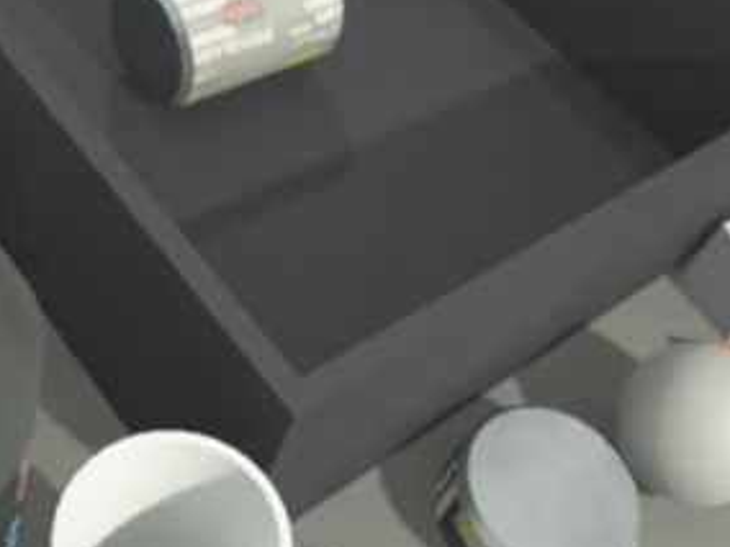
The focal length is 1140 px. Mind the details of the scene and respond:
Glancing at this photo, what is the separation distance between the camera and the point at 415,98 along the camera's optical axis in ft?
2.212

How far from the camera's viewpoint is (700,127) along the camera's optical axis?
2.252ft

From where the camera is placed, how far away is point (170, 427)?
45.8 cm

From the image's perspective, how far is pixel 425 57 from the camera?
0.700 m

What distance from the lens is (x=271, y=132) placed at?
623mm

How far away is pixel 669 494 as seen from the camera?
52.4 centimetres

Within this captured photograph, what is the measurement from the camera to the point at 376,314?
567 mm

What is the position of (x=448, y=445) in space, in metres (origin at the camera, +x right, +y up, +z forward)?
(0.038, -0.079, 0.537)

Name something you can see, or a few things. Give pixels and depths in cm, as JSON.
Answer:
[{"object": "can", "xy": [224, 16], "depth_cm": 57.1}]

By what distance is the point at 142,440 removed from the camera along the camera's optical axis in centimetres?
37.5
